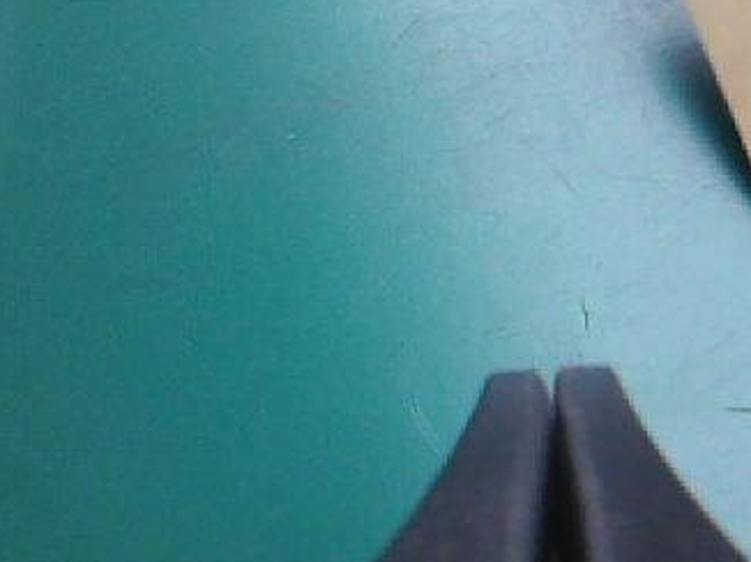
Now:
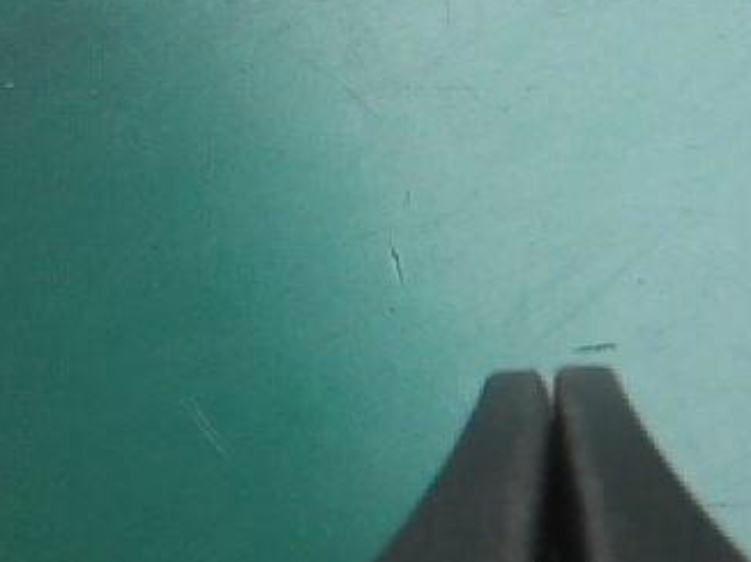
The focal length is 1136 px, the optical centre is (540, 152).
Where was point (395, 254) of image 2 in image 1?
[585, 310]
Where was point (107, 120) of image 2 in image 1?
[364, 173]
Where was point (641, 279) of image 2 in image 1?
out of view
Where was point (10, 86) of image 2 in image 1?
[291, 136]
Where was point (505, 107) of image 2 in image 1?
[684, 200]
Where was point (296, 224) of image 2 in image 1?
[507, 275]
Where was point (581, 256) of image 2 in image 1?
[738, 332]
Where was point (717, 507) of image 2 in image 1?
out of view
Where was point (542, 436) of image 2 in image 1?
on the gripper
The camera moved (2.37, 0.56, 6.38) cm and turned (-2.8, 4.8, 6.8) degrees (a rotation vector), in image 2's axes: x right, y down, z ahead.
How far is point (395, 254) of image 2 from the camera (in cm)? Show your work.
In image 1: (585, 310)
Lens distortion: small
With the camera's turn undone = (585, 310) rotated by (2.8, -4.8, -6.8) degrees = (505, 253)
Parallax in x = 505 - 395 = 110 px
Pixels from centre = 505 - 540 = -35 px
Depth = (focal length * move right - pixels from centre * move ahead) / parallax = (1136 * 2.37 - (-35) * 6.38) / 110 = (2692.32 - (-223.3)) / 110 = 2915.62 / 110 = 26.5 cm
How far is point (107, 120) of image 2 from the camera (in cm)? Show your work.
In image 1: (364, 173)
Lens distortion: small
With the camera's turn undone = (364, 173) rotated by (2.8, -4.8, -6.8) degrees = (266, 144)
Parallax in x = 266 - 107 = 159 px
Pixels from centre = 266 - 540 = -274 px
Depth = (focal length * move right - pixels from centre * move ahead) / parallax = (1136 * 2.37 - (-274) * 6.38) / 159 = (2692.32 - (-1748.12)) / 159 = 4440.44 / 159 = 27.9 cm
